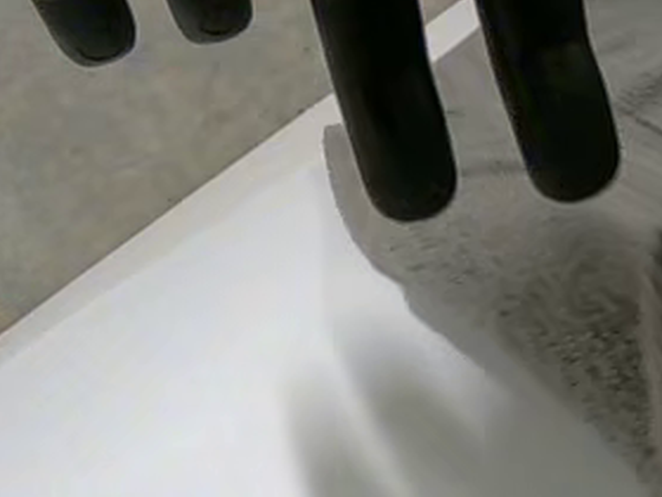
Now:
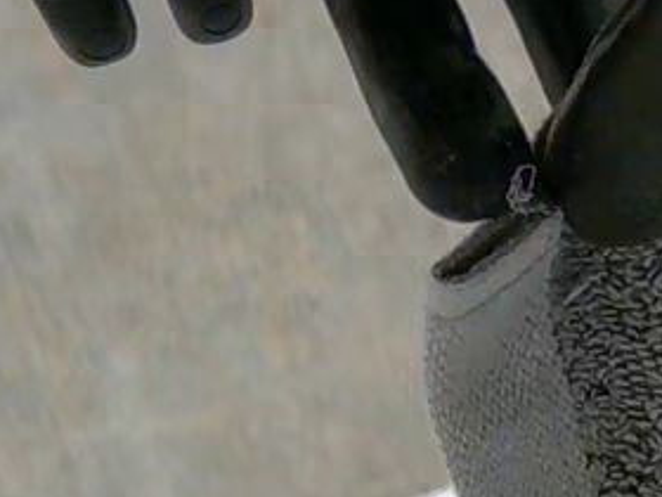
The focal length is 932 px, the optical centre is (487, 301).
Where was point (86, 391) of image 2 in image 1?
out of view
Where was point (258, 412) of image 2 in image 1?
[65, 80]
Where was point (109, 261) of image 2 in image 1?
out of view
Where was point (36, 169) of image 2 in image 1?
out of view
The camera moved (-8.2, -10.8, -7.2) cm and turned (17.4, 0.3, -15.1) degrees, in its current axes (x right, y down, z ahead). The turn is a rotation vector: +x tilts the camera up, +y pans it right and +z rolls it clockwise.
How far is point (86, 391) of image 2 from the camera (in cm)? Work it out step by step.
Same point in image 1: out of view, so can't triangulate
Depth by eye ≈ 65.9 cm
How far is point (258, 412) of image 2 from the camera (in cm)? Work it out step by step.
Same point in image 1: (65, 80)
Lens distortion: small
With the camera's turn undone = (65, 80) rotated by (-17.4, -0.3, 15.1) degrees = (110, 265)
Parallax in x = 110 - 258 = -148 px
Pixels from centre = 110 - 487 = -377 px
Depth = (focal length * move right - pixels from centre * move ahead) / parallax = (932 * (-8.2) - (-377) * (-7.2)) / (-148) = (-7642.4 - 2714.4) / (-148) = -10356.8 / (-148) = 70.0 cm
